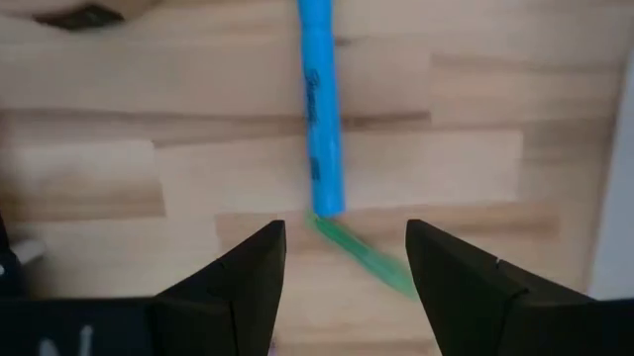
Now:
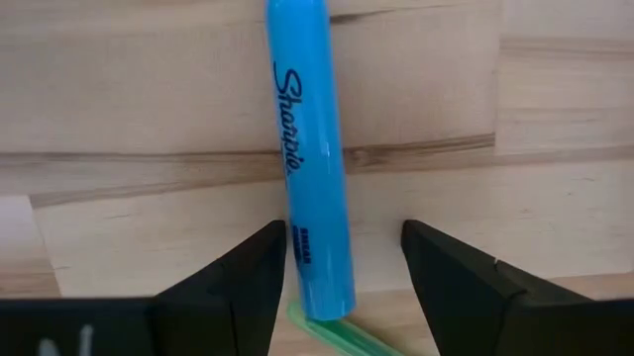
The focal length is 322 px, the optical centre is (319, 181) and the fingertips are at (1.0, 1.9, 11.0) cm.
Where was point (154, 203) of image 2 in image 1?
[228, 146]
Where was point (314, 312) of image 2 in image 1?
[320, 209]
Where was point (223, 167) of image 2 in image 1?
[271, 126]
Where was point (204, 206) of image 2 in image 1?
[259, 149]
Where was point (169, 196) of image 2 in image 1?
[238, 142]
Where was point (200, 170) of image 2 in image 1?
[256, 127]
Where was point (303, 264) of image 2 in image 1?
[316, 180]
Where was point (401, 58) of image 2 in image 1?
[374, 65]
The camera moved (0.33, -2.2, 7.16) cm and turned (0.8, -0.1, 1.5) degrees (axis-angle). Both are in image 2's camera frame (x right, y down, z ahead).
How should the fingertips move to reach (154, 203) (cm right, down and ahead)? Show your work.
Match in image 1: (228, 146)
Lens distortion: small
Corrected for the turn = (228, 146) rotated by (-0.8, 0.1, -1.5) degrees = (228, 153)
Disparity in x = 228 - 154 = 74 px
Pixels from centre = 228 - 319 = -91 px
Depth = (focal length · move right - pixels from centre · move ahead) / disparity = (322 · 0.33 - (-91) · 7.16) / 74 = (106.26 - (-651.56)) / 74 = 757.82 / 74 = 10.2 cm
Right of the camera = (x - centre x) · depth / focal length = (154 - 319) · 10.2 / 322 = -5.2 cm
Down from the camera = (y - centre y) · depth / focal length = (203 - 181) · 10.2 / 322 = 0.7 cm
From the fingertips = (right, down, depth) - fingertips = (-5.2, 0.7, 10.2) - (1.0, 1.9, 11.0) = (-6.2, -1.2, -0.8) cm
Between the fingers? no
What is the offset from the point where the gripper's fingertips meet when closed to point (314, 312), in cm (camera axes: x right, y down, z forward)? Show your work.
Match in image 1: (320, 209)
Lens distortion: small
Corrected for the turn = (320, 209) rotated by (-0.8, 0.1, -1.5) degrees = (321, 213)
Disparity in y = 213 - 312 = -99 px
Pixels from centre = 213 - 181 = 32 px
Depth = (focal length · move down - pixels from centre · move ahead) / disparity = (322 · (-2.2) - 32 · 7.16) / (-99) = (-708.4 - 229.12) / (-99) = -937.52 / (-99) = 9.5 cm
Right of the camera = (x - centre x) · depth / focal length = (314 - 319) · 9.5 / 322 = -0.1 cm
Down from the camera = (y - centre y) · depth / focal length = (312 - 181) · 9.5 / 322 = 3.9 cm
From the fingertips = (right, down, depth) - fingertips = (-0.1, 3.9, 9.5) - (1.0, 1.9, 11.0) = (-1.1, 2.0, -1.5) cm
Between the fingers? maybe
